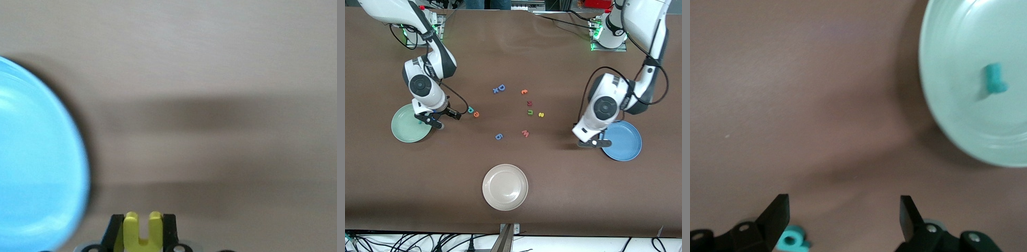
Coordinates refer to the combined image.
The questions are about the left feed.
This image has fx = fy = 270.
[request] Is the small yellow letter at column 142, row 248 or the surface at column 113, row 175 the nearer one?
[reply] the small yellow letter at column 142, row 248
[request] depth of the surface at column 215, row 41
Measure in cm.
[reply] about 21 cm
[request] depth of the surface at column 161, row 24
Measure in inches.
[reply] about 8 in
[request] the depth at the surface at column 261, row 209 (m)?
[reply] about 0.23 m
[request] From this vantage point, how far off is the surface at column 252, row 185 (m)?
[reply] about 0.23 m
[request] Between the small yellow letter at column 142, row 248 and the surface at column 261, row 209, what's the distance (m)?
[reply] about 0.13 m
